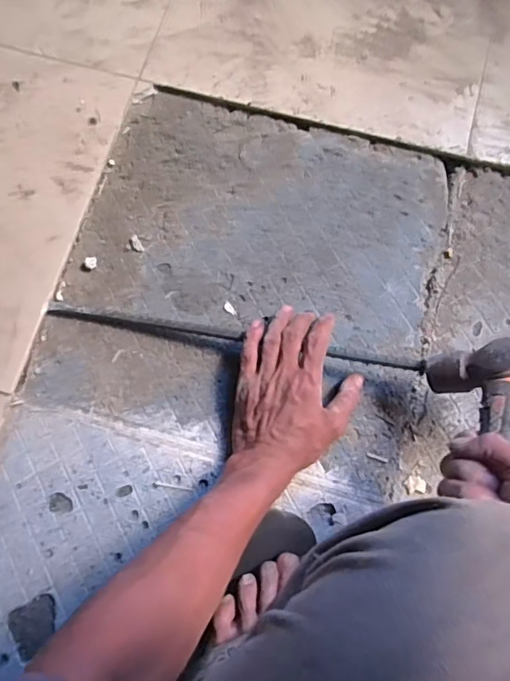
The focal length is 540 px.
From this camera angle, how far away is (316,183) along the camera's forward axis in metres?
0.615

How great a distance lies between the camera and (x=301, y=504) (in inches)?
20.79

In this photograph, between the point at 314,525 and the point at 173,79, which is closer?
the point at 314,525

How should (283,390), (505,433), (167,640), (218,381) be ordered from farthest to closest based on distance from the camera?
(218,381), (283,390), (505,433), (167,640)

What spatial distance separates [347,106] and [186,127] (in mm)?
192

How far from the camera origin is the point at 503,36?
649mm

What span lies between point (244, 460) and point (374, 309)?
0.712ft

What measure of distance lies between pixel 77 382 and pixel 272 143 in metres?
0.350

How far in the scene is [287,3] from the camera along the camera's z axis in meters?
0.661

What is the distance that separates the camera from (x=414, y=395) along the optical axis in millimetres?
554

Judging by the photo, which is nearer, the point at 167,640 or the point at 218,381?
the point at 167,640

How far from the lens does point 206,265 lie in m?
0.590

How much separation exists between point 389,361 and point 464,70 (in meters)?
0.378

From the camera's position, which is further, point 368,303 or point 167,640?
point 368,303

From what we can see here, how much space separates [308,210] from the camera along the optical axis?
0.606m

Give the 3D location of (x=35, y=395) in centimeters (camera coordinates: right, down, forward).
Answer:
(-22.7, 5.6, 55.3)

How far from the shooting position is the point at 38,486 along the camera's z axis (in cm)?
53.3

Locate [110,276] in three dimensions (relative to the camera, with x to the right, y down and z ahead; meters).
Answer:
(-0.158, -0.070, 0.588)

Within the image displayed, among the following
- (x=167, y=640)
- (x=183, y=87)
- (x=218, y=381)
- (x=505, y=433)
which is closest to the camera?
(x=167, y=640)

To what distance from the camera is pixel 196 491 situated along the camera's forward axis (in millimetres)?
532

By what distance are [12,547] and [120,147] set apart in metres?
0.444

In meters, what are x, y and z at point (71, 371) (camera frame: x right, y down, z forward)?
(-0.192, 0.033, 0.561)

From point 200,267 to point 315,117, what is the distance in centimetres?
22.6
